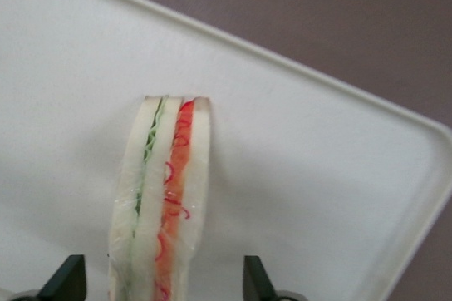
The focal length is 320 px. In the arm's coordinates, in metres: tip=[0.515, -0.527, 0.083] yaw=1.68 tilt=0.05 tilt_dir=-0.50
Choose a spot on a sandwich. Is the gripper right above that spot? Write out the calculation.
Sandwich: pixel (164, 214)
Where the gripper would land: (166, 264)
Error right in the picture ~ -0.001 m
Error up in the picture ~ 0.023 m
Picture right, in the arm's axes = (cos(yaw), sin(yaw)) = (cos(1.68), sin(1.68)) = (-0.109, 0.994)
Picture up, in the arm's axes = (-sin(yaw), cos(yaw)) = (-0.994, -0.109)
Move = error right * picture right + error up * picture up = -0.001 * (-0.109, 0.994) + 0.023 * (-0.994, -0.109) = (-0.023, -0.004) m
Target = tip + move = (0.515, -0.527) + (-0.023, -0.004) = (0.492, -0.531) m
Distance to move = sqrt((-0.023)**2 + (-0.004)**2) = 0.023 m
Lined up (within 0.02 m)? 0.023 >= 0.02, so no
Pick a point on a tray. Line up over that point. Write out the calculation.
Tray: pixel (31, 124)
Where the gripper would land: (166, 264)
Error right in the picture ~ -0.105 m
Error up in the picture ~ 0.065 m
Picture right, in the arm's axes = (cos(yaw), sin(yaw)) = (cos(1.68), sin(1.68)) = (-0.109, 0.994)
Picture up, in the arm's axes = (-sin(yaw), cos(yaw)) = (-0.994, -0.109)
Move = error right * picture right + error up * picture up = -0.105 * (-0.109, 0.994) + 0.065 * (-0.994, -0.109) = (-0.053, -0.111) m
Target = tip + move = (0.515, -0.527) + (-0.053, -0.111) = (0.462, -0.638) m
Distance to move = sqrt((-0.053)**2 + (-0.111)**2) = 0.123 m
Lined up already (within 0.02 m)? 0.123 >= 0.02, so no
